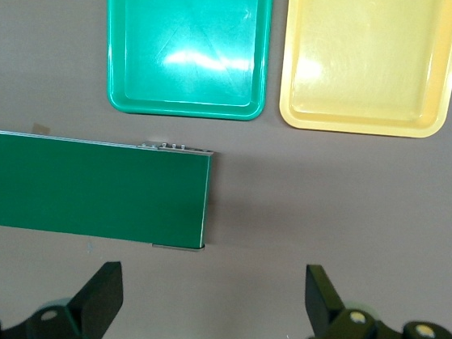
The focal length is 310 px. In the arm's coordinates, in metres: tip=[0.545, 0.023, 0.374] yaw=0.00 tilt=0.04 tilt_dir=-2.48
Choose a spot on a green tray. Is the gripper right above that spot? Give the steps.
Green tray: pixel (189, 23)
Spot straight below the gripper: (235, 162)
Error right in the picture ≈ -0.072 m
Error up in the picture ≈ 0.226 m
Picture right, in the arm's axes = (cos(yaw), sin(yaw)) = (cos(0.00), sin(0.00)) = (1.000, 0.000)
Picture up, in the arm's axes = (-sin(yaw), cos(yaw)) = (0.000, 1.000)
Move = error right × picture right + error up × picture up = -0.072 × (1.000, 0.000) + 0.226 × (0.000, 1.000) = (-0.072, 0.226) m
New position = tip + move = (0.545, 0.023) + (-0.072, 0.226) = (0.473, 0.249) m
Distance to move = √((-0.072)² + 0.226²) = 0.237 m
Lined up (within 0.02 m)? 0.237 ≥ 0.02, so no
